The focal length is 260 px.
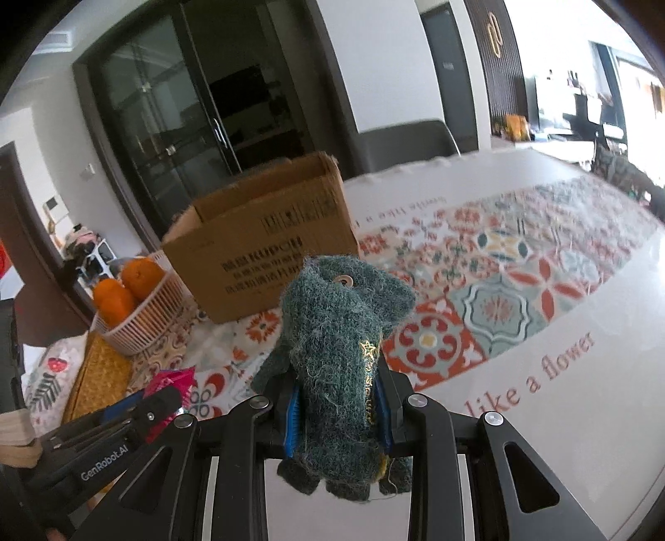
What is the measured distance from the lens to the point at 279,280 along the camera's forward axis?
318 millimetres

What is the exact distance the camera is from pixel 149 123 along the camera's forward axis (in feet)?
3.348

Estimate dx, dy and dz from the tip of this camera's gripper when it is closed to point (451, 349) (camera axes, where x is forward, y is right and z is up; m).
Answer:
(0.106, 0.115, -0.027)

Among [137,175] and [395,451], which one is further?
[137,175]

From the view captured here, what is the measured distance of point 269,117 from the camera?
103.51 inches

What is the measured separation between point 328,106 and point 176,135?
97.1cm

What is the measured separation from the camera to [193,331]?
36.3 cm

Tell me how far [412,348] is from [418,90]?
157.2cm

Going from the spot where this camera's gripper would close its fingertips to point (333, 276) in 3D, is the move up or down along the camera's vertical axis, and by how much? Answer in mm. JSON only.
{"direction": "up", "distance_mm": 41}

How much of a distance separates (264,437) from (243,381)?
0.761ft

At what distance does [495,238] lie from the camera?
0.337 m

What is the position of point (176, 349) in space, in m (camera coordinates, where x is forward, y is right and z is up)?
(0.341, -0.252, -0.099)

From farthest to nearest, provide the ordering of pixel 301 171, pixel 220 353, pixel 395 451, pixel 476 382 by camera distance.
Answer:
1. pixel 301 171
2. pixel 220 353
3. pixel 476 382
4. pixel 395 451

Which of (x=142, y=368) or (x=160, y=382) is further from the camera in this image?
(x=142, y=368)

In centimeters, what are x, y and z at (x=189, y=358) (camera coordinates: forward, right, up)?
(31.9, -21.3, -10.5)

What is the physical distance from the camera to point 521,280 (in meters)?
0.267

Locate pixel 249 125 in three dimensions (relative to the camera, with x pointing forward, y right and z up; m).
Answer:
(2.641, -1.093, 2.023)

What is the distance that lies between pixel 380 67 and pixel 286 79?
57.5 cm

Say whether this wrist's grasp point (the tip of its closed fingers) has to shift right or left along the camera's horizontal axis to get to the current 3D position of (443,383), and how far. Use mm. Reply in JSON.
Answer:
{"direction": "right", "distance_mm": 99}

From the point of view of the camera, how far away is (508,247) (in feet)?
1.036

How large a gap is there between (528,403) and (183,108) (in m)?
1.811

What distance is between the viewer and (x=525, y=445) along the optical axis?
0.159 ft

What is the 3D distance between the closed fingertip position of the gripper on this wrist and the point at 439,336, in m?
0.162

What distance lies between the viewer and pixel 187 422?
0.064m

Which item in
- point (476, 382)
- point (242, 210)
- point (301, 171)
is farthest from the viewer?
point (301, 171)

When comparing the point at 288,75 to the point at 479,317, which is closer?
the point at 479,317

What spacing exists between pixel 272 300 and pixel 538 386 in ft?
1.087
